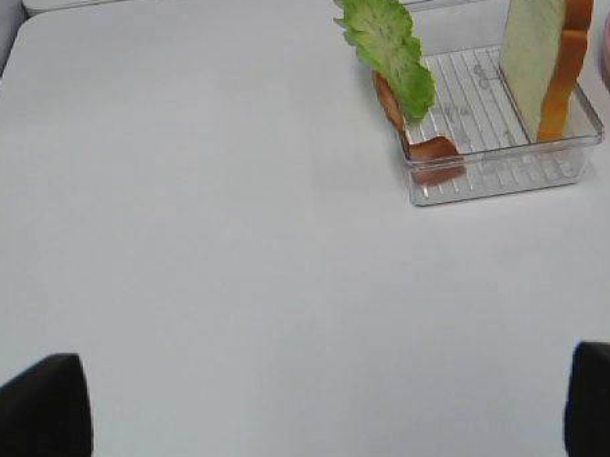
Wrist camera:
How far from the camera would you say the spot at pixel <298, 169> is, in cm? 51 centimetres.
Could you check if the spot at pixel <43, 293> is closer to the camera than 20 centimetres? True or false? False.
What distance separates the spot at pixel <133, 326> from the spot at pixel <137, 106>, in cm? 23 centimetres.
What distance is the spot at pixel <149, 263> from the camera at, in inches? 18 inches.
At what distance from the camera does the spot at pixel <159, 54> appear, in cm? 63 centimetres.
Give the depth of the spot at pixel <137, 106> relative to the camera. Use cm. 58 centimetres.
